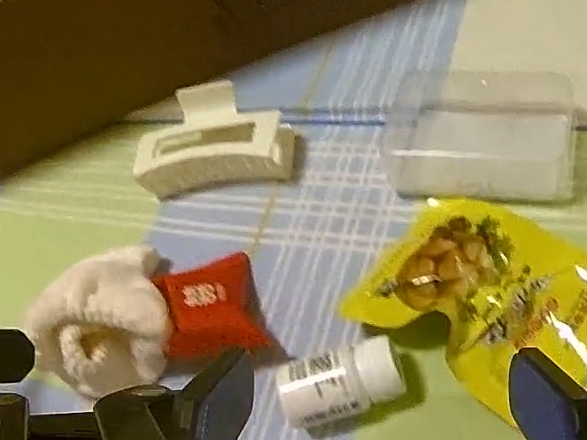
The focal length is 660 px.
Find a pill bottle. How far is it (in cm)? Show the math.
Pixel: (341, 383)
Edges: (279, 401), (397, 365)
Apparent span = sqrt((397 - 279)^2 + (401 - 365)^2) = 123 px
True span ≈ 4.7 cm
Depth = focal length * true span / apparent span = 660 * 4.7 / 123 = 25.2 cm
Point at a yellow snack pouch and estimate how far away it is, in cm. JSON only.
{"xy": [512, 287], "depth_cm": 25.3}
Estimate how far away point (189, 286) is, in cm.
28.8
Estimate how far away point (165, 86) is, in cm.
38.9
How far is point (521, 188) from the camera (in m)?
0.30
